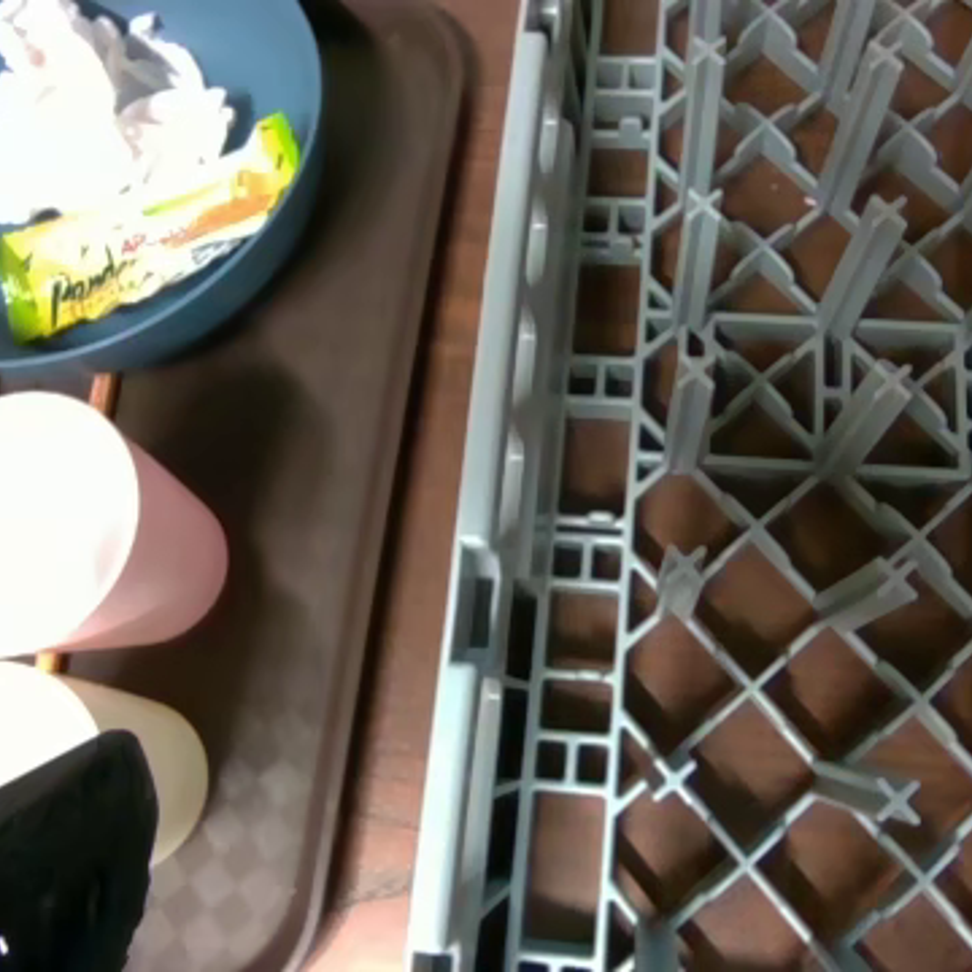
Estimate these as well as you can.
Suppose a camera move to centre the yellow-green snack wrapper is too small. Which side of centre will the yellow-green snack wrapper still be on, left or right?
(A) left
(B) right
Answer:
A
If the gripper ignored the item closer to the image's bottom edge, which of the yellow-green snack wrapper or the pink cup would it pick?
(A) the pink cup
(B) the yellow-green snack wrapper
Answer:
B
Were the yellow-green snack wrapper dragged directly away from the gripper, would it drift left or right in this view?
(A) right
(B) left
Answer:
B
